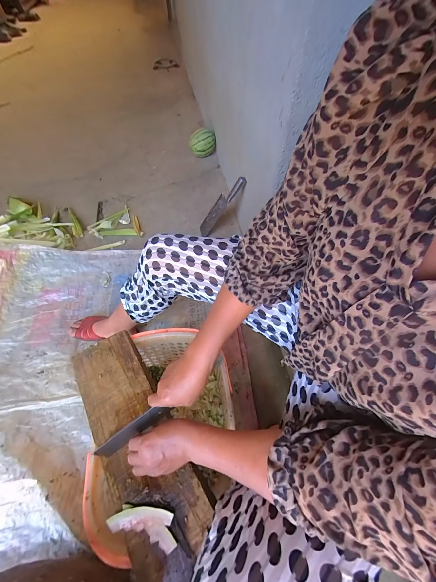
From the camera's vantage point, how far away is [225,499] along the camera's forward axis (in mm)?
336

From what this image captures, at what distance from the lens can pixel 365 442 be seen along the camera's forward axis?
22.7 centimetres

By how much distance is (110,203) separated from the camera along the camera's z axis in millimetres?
1244

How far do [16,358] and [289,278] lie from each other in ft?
3.05

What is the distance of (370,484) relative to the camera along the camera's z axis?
203mm

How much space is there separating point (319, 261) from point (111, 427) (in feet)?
1.61

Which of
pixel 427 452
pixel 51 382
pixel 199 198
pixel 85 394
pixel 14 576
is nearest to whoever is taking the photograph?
pixel 427 452

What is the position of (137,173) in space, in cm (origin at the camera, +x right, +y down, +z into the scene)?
(-46.8, -68.6, 137.1)

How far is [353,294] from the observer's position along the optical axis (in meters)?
0.22

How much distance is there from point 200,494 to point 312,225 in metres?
0.48

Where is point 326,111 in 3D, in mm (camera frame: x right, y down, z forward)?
(90, -149, 196)

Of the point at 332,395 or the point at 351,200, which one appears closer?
the point at 351,200

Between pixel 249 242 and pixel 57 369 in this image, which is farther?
pixel 57 369

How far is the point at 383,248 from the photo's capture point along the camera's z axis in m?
0.19

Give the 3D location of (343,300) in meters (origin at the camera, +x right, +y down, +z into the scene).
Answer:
(0.126, 0.010, 0.237)

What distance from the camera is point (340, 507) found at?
0.725 ft

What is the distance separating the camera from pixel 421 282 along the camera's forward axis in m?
0.17

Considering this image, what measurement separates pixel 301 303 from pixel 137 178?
53.36 inches

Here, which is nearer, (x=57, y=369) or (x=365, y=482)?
(x=365, y=482)

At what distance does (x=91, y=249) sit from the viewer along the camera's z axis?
1050 millimetres

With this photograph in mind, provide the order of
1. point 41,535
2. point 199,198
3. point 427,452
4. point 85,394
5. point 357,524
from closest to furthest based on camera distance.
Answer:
point 427,452, point 357,524, point 85,394, point 41,535, point 199,198

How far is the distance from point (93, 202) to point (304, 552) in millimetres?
1422

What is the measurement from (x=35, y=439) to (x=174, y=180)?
1307 mm
